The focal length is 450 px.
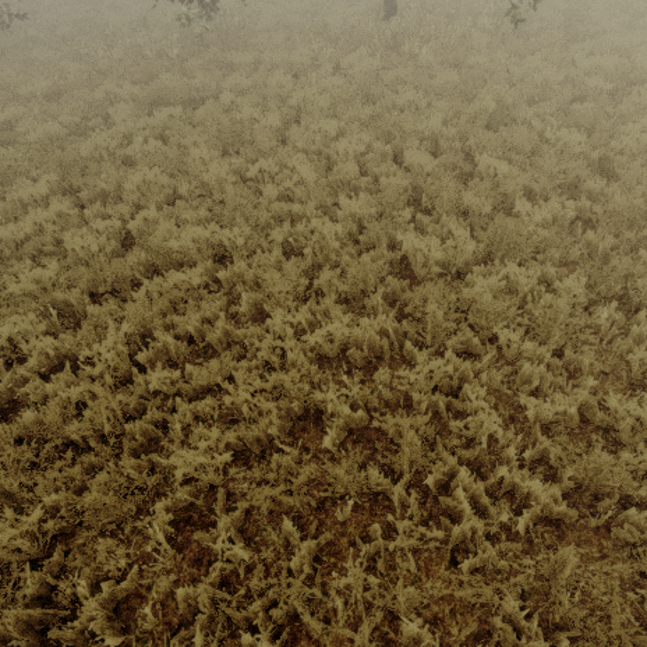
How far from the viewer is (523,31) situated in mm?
11281

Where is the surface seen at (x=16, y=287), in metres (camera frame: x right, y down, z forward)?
(-3.75, -0.47, 5.72)

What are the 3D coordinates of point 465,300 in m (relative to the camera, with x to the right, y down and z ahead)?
(1.64, -0.28, 5.03)

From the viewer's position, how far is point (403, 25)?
11441 mm

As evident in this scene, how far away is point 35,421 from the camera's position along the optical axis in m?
4.90

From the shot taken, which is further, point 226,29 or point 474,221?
point 226,29

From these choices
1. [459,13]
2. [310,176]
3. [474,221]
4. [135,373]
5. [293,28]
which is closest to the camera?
[135,373]

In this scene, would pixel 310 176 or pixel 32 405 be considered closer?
pixel 32 405

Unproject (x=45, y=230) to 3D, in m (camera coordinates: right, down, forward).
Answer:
(-4.14, -1.42, 6.86)

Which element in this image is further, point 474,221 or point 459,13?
point 459,13

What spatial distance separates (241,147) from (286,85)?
236 centimetres

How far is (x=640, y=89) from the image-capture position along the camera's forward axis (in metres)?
7.78

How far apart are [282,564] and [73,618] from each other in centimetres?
164

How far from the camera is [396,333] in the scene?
508cm

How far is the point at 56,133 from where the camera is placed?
909cm

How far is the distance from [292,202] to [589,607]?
573 centimetres

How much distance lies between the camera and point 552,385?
13.5 ft

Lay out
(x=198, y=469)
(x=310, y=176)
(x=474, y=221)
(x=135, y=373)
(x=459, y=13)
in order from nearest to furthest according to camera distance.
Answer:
(x=198, y=469) < (x=135, y=373) < (x=474, y=221) < (x=310, y=176) < (x=459, y=13)

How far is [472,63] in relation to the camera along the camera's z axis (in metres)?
9.55

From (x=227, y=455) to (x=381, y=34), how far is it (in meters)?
12.1

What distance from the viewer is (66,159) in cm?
814

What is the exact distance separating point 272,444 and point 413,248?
2.78 meters

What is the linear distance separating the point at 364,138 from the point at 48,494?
6.83 m
